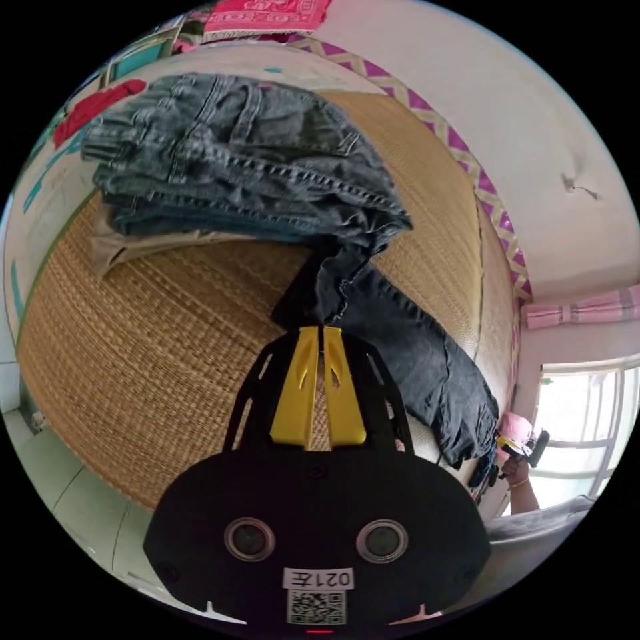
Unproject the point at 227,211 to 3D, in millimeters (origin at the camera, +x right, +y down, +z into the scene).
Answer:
(-106, -129, 174)

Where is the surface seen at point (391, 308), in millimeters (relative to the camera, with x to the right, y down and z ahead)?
(129, -33, 330)

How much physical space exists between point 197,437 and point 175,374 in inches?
3.33

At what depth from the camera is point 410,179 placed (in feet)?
1.517

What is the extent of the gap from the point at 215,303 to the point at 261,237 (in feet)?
0.338

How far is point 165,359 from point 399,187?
644mm

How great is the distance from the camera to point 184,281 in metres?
0.197

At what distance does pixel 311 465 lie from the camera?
48 millimetres

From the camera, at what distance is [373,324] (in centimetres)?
30.7

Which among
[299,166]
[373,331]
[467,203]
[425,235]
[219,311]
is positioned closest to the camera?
[299,166]

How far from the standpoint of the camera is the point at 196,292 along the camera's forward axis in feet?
0.669

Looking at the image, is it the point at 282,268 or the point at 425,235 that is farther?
the point at 425,235

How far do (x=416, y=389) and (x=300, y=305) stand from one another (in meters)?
0.291

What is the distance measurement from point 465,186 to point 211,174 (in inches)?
63.91

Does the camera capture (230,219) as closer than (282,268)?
Yes

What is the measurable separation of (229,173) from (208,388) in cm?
23.7

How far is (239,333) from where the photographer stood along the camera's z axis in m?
0.225

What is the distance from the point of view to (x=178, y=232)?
0.174m

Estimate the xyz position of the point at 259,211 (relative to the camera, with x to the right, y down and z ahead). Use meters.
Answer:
(-0.071, -0.131, 0.186)

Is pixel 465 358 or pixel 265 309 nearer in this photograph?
pixel 265 309

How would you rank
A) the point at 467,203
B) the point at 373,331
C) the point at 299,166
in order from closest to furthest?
the point at 299,166 → the point at 373,331 → the point at 467,203

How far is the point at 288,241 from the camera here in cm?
24.0

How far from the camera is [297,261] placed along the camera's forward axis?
26.8 cm
